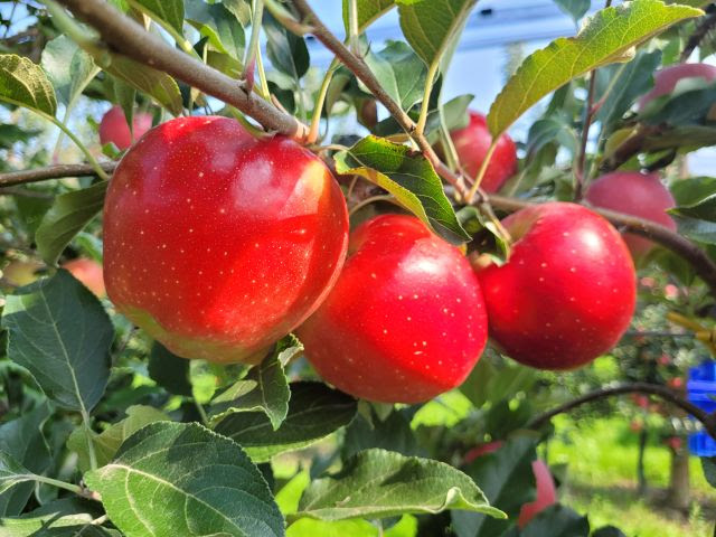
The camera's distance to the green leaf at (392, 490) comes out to 0.426 m.
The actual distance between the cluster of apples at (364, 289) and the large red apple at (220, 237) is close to 0.087 m.
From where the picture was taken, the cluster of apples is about 0.449 m away.
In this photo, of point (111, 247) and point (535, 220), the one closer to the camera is point (111, 247).
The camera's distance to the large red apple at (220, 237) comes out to 0.384 m.
